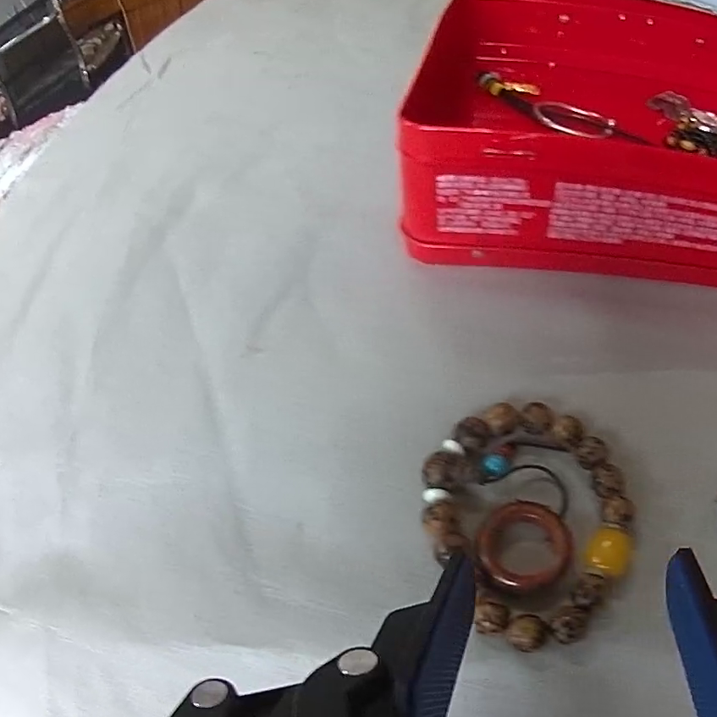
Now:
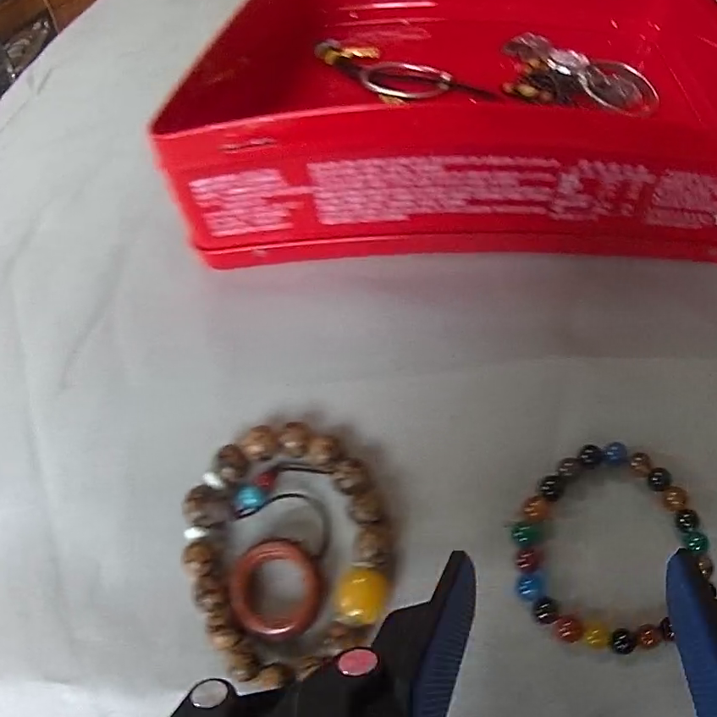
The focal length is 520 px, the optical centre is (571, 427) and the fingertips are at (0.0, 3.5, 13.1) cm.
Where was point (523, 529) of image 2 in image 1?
out of view
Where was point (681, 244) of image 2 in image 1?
out of view
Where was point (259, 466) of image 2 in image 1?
[500, 438]
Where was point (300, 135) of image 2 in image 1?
[556, 154]
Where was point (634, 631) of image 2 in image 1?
out of view
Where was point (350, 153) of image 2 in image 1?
[596, 179]
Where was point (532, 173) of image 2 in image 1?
out of view
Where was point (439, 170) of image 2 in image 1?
[663, 207]
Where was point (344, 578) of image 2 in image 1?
[593, 538]
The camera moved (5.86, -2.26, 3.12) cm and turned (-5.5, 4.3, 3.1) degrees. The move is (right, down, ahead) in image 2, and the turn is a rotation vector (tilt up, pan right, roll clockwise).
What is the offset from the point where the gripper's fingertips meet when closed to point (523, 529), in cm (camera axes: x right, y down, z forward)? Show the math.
Same point in image 1: out of view, so can't triangulate
Estimated depth ≈ 14.8 cm
Right of the camera = (x - centre x) * depth / focal length = (523 - 571) * 14.8 / 520 = -1.4 cm
Down from the camera = (y - centre y) * depth / focal length = (529 - 427) * 14.8 / 520 = 2.9 cm
Offset = (right, down, depth) - fingertips = (-1.4, 2.9, 14.8) - (0.0, 3.5, 13.1) = (-1.4, -0.6, 1.7) cm
Between the fingers? no
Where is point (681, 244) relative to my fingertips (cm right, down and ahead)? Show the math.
Same point in image 1: out of view, so can't triangulate
Estimated depth ≈ 19.8 cm
Right of the camera ≈ 4.4 cm
Down from the camera ≈ -7.4 cm
Offset = (right, down, depth) - fingertips = (4.4, -7.4, 19.8) - (0.0, 3.5, 13.1) = (4.4, -10.9, 6.7) cm
Between the fingers? no
